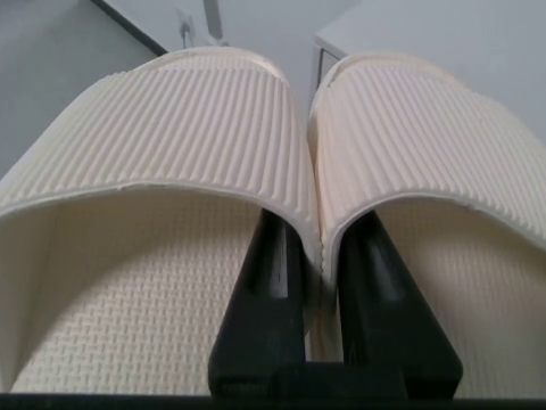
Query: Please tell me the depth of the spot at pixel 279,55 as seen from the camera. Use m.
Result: 0.701 m
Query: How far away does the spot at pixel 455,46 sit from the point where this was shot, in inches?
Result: 15.8 in
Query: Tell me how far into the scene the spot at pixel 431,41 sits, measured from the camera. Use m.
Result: 0.408 m
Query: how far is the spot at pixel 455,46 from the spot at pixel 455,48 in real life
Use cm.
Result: 0.4 cm
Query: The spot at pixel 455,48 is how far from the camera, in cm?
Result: 40.0 cm
